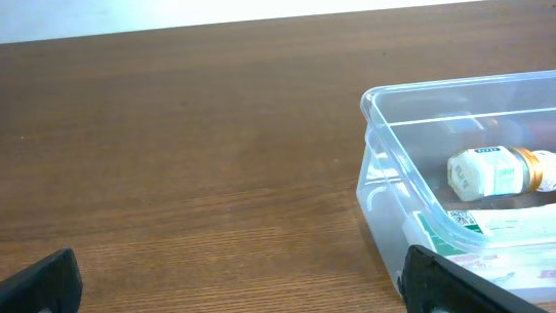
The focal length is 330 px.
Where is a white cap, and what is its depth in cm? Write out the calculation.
Pixel: (485, 168)
Edges: (481, 148), (488, 195)
Span in the image = sqrt((488 - 481)^2 + (195 - 148)^2) = 48 px
True span ≈ 3.8 cm
Distance from the camera = focal length * true span / span in the image = 330 * 3.8 / 48 = 26.1 cm
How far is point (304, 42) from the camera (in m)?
0.519
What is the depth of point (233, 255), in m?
0.258
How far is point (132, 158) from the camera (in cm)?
34.6
